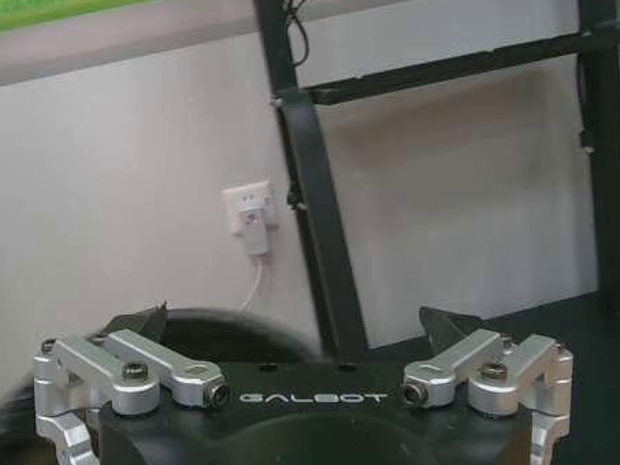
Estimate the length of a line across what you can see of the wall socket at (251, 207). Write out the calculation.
Real size ≈ 8.8 cm
Edge pixels: (226, 212), (274, 203)
Size in the image = √((274 − 226)² + (212 − 203)²) = 49 px
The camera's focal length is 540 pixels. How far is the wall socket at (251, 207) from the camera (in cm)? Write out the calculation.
Depth = focal length × real size ÷ size in the image = 540 × 8.8 ÷ 49 = 97.0 cm
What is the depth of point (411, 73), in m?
0.65
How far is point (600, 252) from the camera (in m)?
0.95
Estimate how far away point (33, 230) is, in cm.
95.0
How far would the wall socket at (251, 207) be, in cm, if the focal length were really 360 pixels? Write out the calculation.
Depth = focal length × real size ÷ size in the image = 360 × 8.8 ÷ 49 = 64.7 cm
